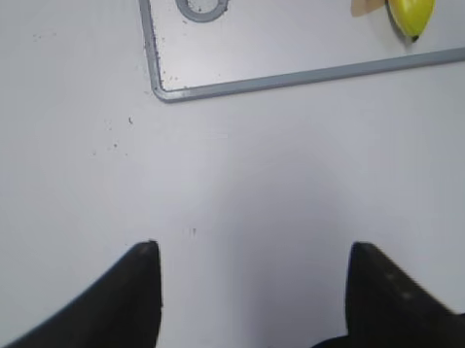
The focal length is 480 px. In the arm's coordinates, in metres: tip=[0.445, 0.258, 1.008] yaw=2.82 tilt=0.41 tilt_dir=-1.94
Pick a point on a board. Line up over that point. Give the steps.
Board: pixel (252, 51)
Spot straight below the gripper: (242, 212)
Error right in the image ≈ 0.006 m
Error up in the image ≈ 0.123 m
Image right, in the arm's axes = (cos(yaw), sin(yaw)) = (cos(2.82), sin(2.82)) = (-0.949, 0.316)
Image up, in the arm's axes = (-sin(yaw), cos(yaw)) = (-0.316, -0.949)
Move = error right * image right + error up * image up = 0.006 * (-0.949, 0.316) + 0.123 * (-0.316, -0.949) = (-0.045, -0.115) m
Target = tip + move = (0.445, 0.258) + (-0.045, -0.115) = (0.400, 0.143) m
Length of the move = sqrt((-0.045)^2 + (-0.115)^2) = 0.123 m
Lined up to begin with (within 0.02 m)? 0.123 >= 0.02, so no
